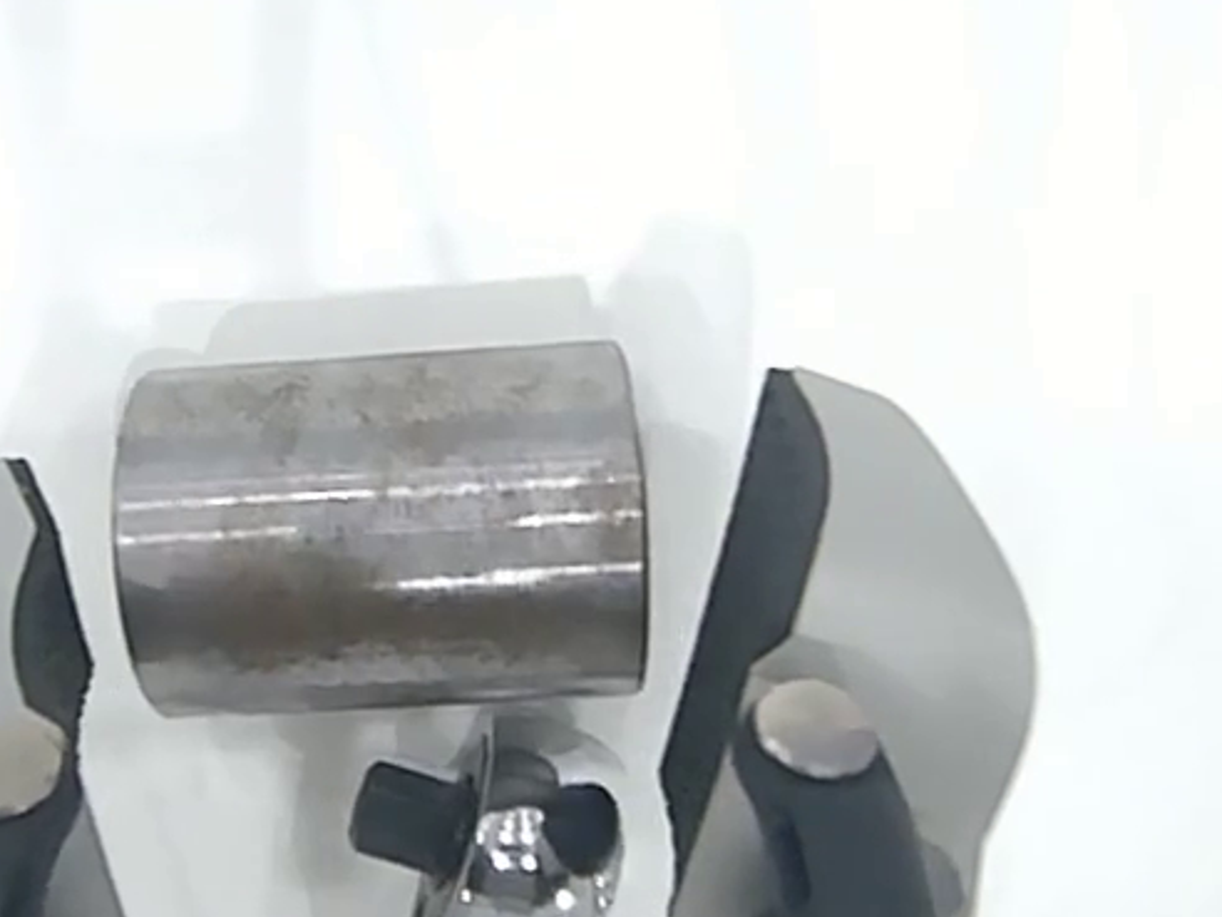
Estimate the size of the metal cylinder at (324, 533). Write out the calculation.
Real size ≈ 5.1 cm
Edges: (115, 545), (643, 515)
Size in pixels = √((643 − 115)² + (545 − 515)²) = 529 px
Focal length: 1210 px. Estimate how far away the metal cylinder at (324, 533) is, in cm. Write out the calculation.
Depth = focal length × real size / size in pixels = 1210 × 5.1 / 529 = 11.7 cm
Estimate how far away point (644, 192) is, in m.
0.133
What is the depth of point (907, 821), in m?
0.080
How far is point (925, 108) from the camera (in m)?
0.129
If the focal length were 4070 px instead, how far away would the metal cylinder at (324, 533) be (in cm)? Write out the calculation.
Depth = focal length × real size / size in pixels = 4070 × 5.1 / 529 = 39.2 cm
